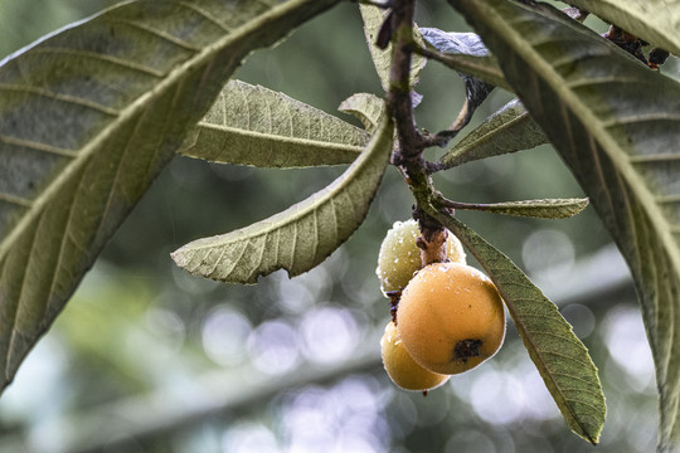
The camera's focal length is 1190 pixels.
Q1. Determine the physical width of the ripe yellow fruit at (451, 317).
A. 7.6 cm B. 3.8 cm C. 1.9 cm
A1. B

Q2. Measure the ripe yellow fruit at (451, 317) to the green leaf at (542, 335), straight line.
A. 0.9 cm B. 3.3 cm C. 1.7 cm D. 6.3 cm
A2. B

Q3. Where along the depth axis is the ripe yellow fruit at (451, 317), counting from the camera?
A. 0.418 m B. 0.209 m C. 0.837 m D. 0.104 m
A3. A

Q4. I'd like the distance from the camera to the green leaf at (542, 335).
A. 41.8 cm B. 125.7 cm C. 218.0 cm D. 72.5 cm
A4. A

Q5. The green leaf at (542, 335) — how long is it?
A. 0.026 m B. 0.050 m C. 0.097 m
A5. C

